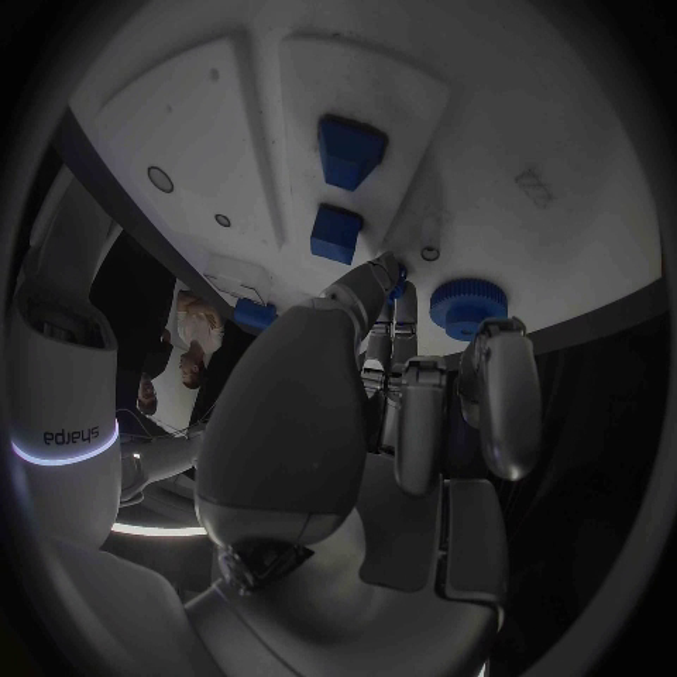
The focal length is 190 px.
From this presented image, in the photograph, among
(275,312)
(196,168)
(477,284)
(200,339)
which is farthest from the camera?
(200,339)

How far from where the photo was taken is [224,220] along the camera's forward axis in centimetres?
11.0

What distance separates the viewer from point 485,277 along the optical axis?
10.3 cm

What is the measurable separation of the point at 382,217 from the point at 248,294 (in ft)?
0.542

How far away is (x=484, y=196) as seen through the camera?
6.2 cm

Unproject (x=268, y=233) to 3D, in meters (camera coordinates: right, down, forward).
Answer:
(-0.049, -0.057, 0.116)

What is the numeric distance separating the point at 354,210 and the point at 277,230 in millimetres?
60

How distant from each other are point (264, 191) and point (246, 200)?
0.016 m

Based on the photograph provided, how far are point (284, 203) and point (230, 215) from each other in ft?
0.127

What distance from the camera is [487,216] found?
0.069 m

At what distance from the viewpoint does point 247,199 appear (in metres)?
0.091

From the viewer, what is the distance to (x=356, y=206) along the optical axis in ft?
0.272

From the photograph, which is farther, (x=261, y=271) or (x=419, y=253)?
(x=261, y=271)

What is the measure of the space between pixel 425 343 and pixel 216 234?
9.91 inches

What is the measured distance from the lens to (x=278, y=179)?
8.6 cm

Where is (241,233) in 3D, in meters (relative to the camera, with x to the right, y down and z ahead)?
(-0.073, -0.062, 0.121)

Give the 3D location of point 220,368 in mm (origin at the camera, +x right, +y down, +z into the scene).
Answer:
(-983, 191, 1374)

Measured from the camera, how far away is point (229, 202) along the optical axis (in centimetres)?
9.4

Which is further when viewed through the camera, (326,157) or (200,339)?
(200,339)

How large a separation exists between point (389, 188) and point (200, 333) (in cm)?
160.6

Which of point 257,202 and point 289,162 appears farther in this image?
point 257,202

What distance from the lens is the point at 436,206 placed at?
0.078 meters

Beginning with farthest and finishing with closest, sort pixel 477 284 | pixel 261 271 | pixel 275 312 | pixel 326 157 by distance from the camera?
pixel 275 312 → pixel 261 271 → pixel 477 284 → pixel 326 157
